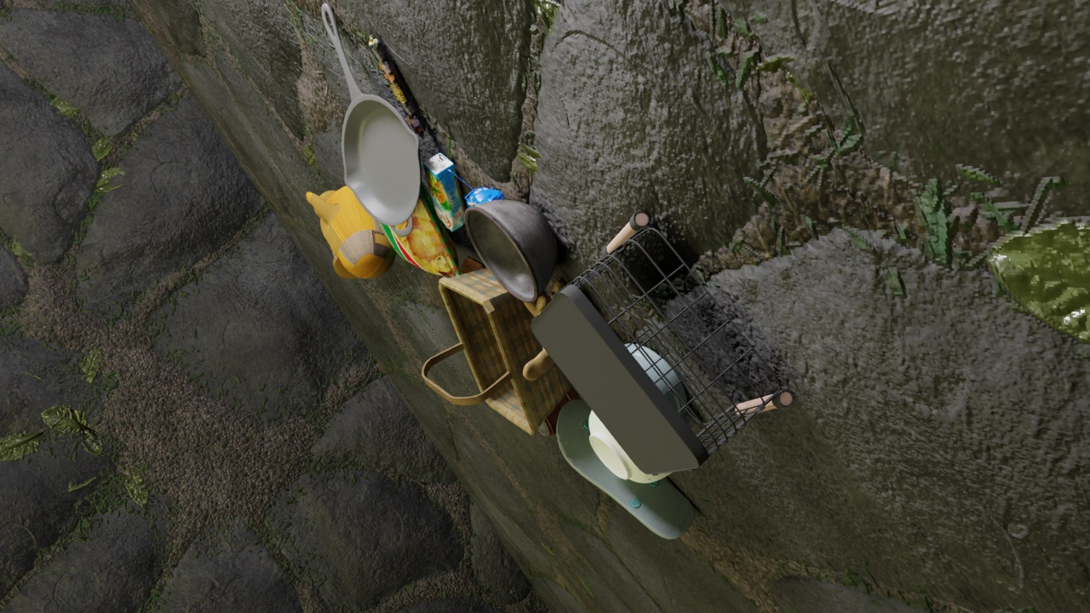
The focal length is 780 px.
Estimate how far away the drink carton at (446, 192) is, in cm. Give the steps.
Opposite edges: (434, 154), (455, 231)
Real size ≈ 11.8 cm
Size in pixels = √((455 - 434)² + (231 - 154)²) = 80 px
Distance = focal length · real size / size in pixels = 780 · 11.8 / 80 = 115.0 cm
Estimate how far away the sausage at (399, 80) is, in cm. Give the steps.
Opposite edges: (371, 35), (422, 132)
Real size ≈ 15.3 cm
Size in pixels = √((422 - 371)² + (132 - 35)²) = 110 px
Distance = focal length · real size / size in pixels = 780 · 15.3 / 110 = 108.5 cm
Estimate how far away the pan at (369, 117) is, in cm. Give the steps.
Opposite edges: (325, 3), (399, 224)
Real size ≈ 34.7 cm
Size in pixels = √((399 - 325)² + (224 - 3)²) = 233 px
Distance = focal length · real size / size in pixels = 780 · 34.7 / 233 = 116.2 cm
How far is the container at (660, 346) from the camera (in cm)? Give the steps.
Opposite edges: (584, 271), (722, 446)
Real size ≈ 22.8 cm
Size in pixels = √((722 - 584)² + (446 - 271)²) = 223 px
Distance = focal length · real size / size in pixels = 780 · 22.8 / 223 = 79.7 cm
